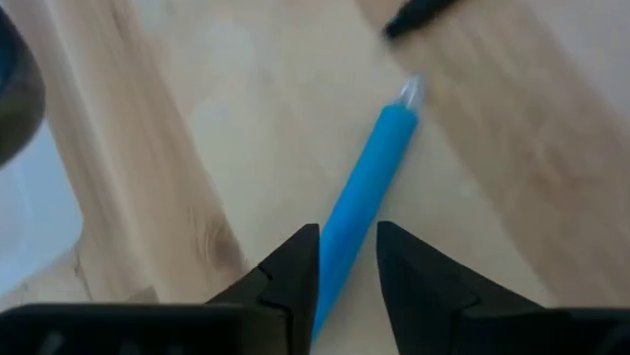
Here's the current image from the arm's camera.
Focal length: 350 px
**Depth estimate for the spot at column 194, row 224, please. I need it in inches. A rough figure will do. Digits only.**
6

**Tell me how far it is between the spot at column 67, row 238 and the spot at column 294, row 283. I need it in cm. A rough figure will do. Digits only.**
15

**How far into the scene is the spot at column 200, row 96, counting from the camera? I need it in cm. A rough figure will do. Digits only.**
15

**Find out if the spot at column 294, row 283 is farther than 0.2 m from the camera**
No.

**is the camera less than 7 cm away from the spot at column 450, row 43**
No.

